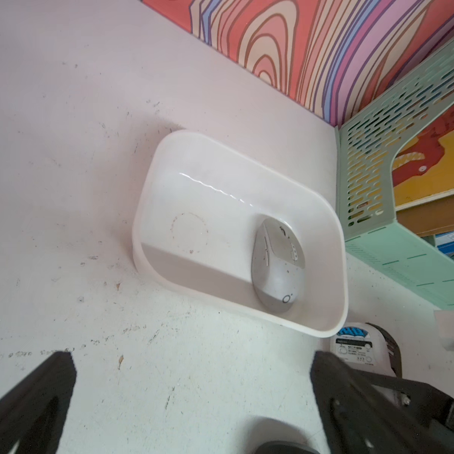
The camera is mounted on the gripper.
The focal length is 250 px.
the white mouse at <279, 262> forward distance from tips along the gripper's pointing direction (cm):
17.8
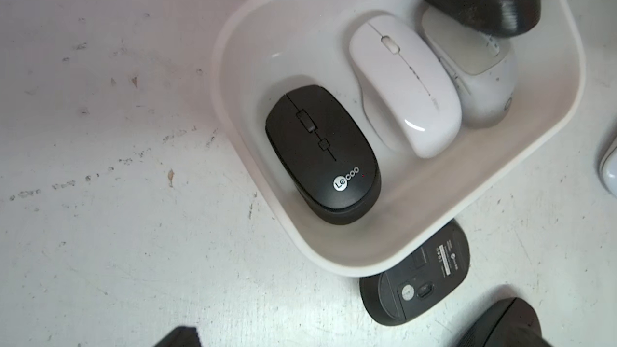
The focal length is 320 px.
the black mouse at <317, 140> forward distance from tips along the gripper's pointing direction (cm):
13.9
